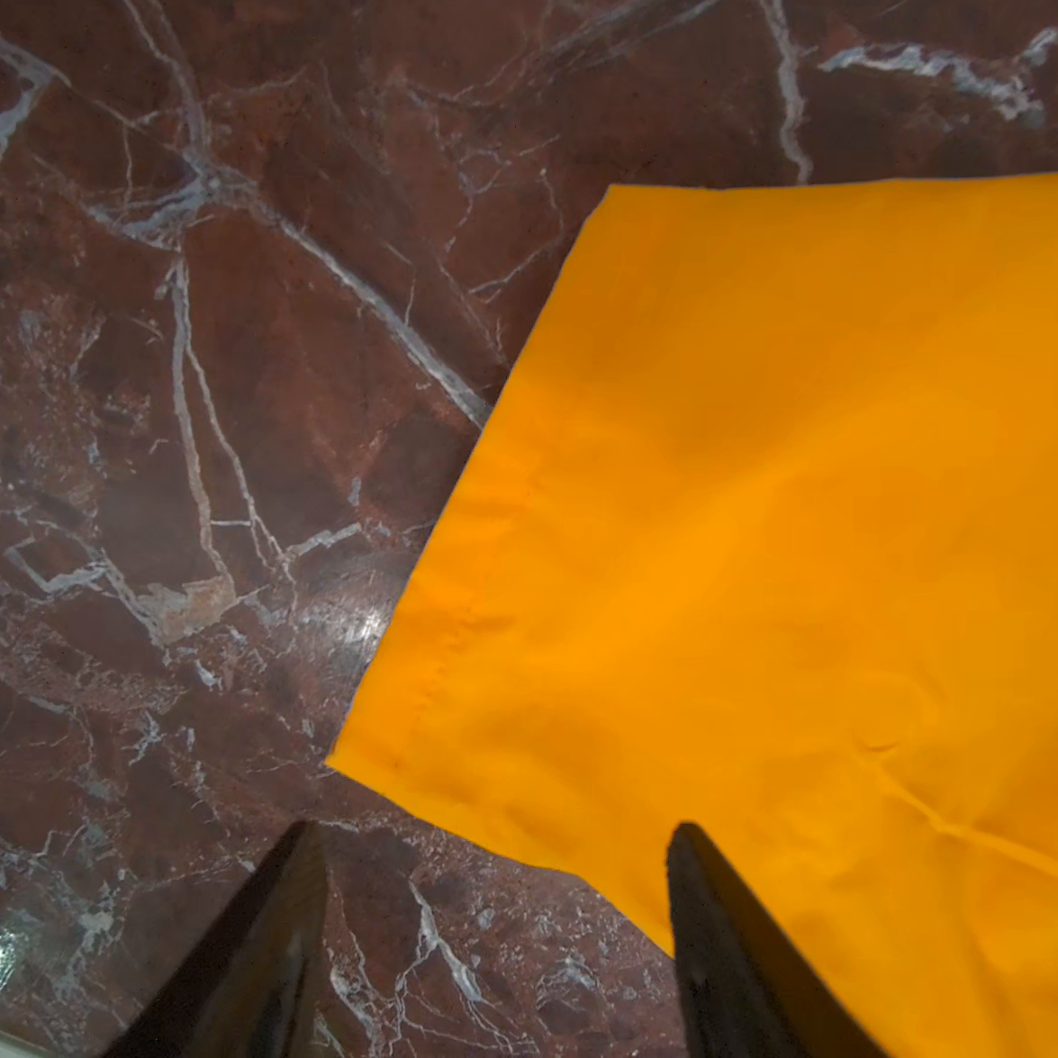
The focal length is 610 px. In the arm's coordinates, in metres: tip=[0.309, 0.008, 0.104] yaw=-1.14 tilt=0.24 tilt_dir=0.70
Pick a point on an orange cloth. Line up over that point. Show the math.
Orange cloth: at (893, 572)
Where the gripper would land: (515, 630)
Offset right in the picture ≈ 0.099 m
Offset up in the picture ≈ 0.022 m
Picture right, in the arm's axes = (cos(yaw), sin(yaw)) = (cos(-1.14), sin(-1.14)) = (0.418, -0.909)
Picture up, in the arm's axes = (-sin(yaw), cos(yaw)) = (0.909, 0.418)
Move = offset right × picture right + offset up × picture up = 0.099 × (0.418, -0.909) + 0.022 × (0.909, 0.418) = (0.061, -0.081) m
Target = tip + move = (0.309, 0.008) + (0.061, -0.081) = (0.370, -0.073) m
Distance to move = √(0.061² + (-0.081)²) = 0.101 m
Lined up to begin with (within 0.02 m)? 0.101 ≥ 0.02, so no
